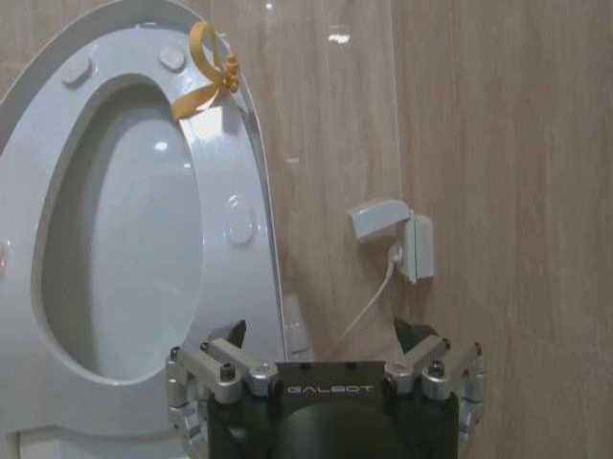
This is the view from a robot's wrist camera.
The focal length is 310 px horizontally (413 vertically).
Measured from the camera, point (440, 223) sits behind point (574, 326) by 25.8 centimeters.
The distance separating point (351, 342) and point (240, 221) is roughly 36.1 centimeters.
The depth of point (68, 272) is 39.6 centimeters.
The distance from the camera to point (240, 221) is 36.5 centimeters.
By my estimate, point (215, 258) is 35.7 centimeters from the camera.
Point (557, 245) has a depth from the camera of 30.9 centimeters.
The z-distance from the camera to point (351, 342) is 63.3 centimeters.
